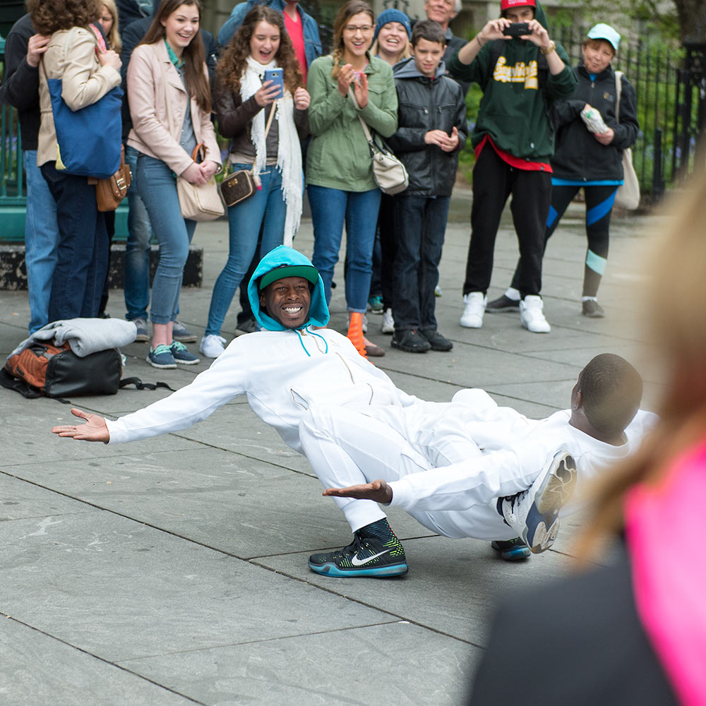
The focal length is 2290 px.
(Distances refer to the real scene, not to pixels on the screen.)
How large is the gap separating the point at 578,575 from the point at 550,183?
14064 millimetres

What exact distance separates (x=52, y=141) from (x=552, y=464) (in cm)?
643

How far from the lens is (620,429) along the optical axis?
23.1 ft

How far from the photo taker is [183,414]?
7.84m

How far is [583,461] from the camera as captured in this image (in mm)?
7002

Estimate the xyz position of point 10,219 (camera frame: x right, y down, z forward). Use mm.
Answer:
(-2697, -1053, 18006)

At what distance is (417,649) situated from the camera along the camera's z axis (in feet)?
20.9

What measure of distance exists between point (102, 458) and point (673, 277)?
8178 mm

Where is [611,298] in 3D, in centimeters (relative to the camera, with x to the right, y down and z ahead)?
(213, -45, 1888)

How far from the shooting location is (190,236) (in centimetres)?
1406

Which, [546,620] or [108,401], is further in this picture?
[108,401]

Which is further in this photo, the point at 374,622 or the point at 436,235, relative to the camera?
the point at 436,235

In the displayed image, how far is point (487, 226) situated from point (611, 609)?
14285 millimetres

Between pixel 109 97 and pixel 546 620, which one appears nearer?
pixel 546 620

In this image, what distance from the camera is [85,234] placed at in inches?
499

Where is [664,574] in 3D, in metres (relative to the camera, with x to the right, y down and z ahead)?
(0.24, 0.17, 1.77)

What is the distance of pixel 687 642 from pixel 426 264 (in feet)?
43.2

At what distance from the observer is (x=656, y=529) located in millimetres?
1831

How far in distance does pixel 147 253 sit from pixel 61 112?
2.43 m

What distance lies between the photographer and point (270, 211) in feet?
45.7

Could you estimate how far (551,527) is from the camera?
22.2ft

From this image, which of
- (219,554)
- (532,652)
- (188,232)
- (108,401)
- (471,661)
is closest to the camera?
(532,652)

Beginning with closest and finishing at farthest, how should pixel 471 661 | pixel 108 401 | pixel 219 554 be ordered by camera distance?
pixel 471 661 < pixel 219 554 < pixel 108 401
